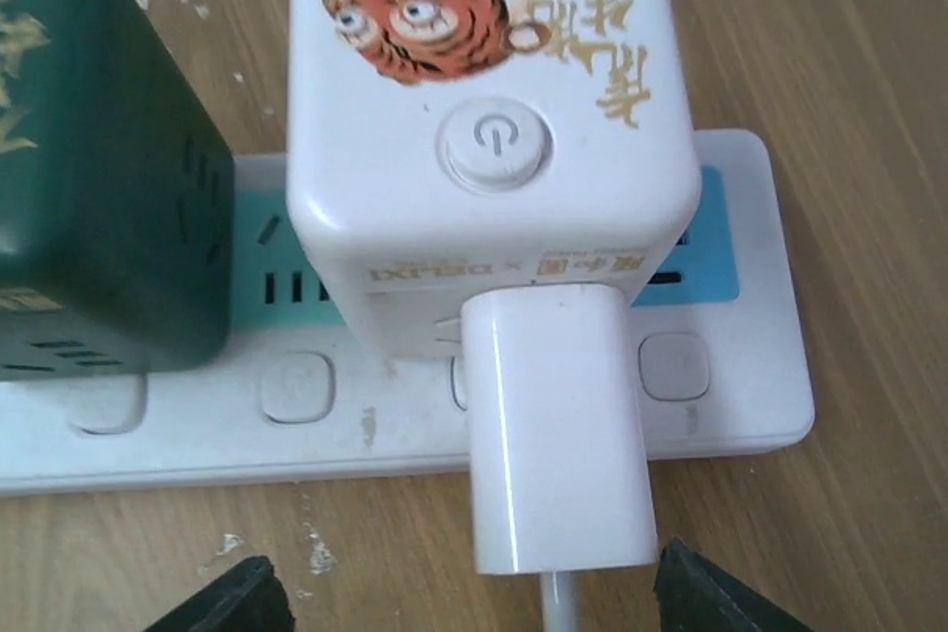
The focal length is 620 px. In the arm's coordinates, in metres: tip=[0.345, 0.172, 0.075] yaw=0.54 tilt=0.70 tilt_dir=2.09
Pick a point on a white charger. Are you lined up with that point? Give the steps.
White charger: at (493, 181)
Going straight down, the gripper lands at: (469, 566)
Offset right in the picture: about 0.003 m
Offset up in the picture: about 0.053 m
Picture right, in the arm's axes = (cos(yaw), sin(yaw)) = (cos(0.54), sin(0.54)) = (0.858, 0.514)
Picture up, in the arm's axes = (-sin(yaw), cos(yaw)) = (-0.514, 0.858)
Move = offset right * picture right + offset up * picture up = 0.003 * (0.858, 0.514) + 0.053 * (-0.514, 0.858) = (-0.025, 0.047) m
Goal = tip + move = (0.345, 0.172) + (-0.025, 0.047) = (0.320, 0.219) m
Length of the move = sqrt((-0.025)^2 + 0.047^2) = 0.053 m
Lined up (within 0.02 m)? 0.053 >= 0.02, so no
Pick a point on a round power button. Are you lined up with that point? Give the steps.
Round power button: at (493, 140)
Going straight down, the gripper lands at: (469, 566)
Offset right in the picture: about 0.003 m
Offset up in the picture: about 0.058 m
Picture right, in the arm's axes = (cos(yaw), sin(yaw)) = (cos(0.54), sin(0.54)) = (0.858, 0.514)
Picture up, in the arm's axes = (-sin(yaw), cos(yaw)) = (-0.514, 0.858)
Move = offset right * picture right + offset up * picture up = 0.003 * (0.858, 0.514) + 0.058 * (-0.514, 0.858) = (-0.027, 0.051) m
Goal = tip + move = (0.345, 0.172) + (-0.027, 0.051) = (0.318, 0.223) m
Length of the move = sqrt((-0.027)^2 + 0.051^2) = 0.058 m
Lined up (within 0.02 m)? 0.058 >= 0.02, so no
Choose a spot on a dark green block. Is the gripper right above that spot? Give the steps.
Dark green block: at (99, 165)
Going straight down, the gripper lands at: (469, 566)
Offset right in the picture: about -0.053 m
Offset up in the picture: about 0.061 m
Picture right, in the arm's axes = (cos(yaw), sin(yaw)) = (cos(0.54), sin(0.54)) = (0.858, 0.514)
Picture up, in the arm's axes = (-sin(yaw), cos(yaw)) = (-0.514, 0.858)
Move = offset right * picture right + offset up * picture up = -0.053 * (0.858, 0.514) + 0.061 * (-0.514, 0.858) = (-0.077, 0.025) m
Goal = tip + move = (0.345, 0.172) + (-0.077, 0.025) = (0.268, 0.197) m
Length of the move = sqrt((-0.077)^2 + 0.025^2) = 0.081 m
Lined up (within 0.02 m)? 0.081 >= 0.02, so no
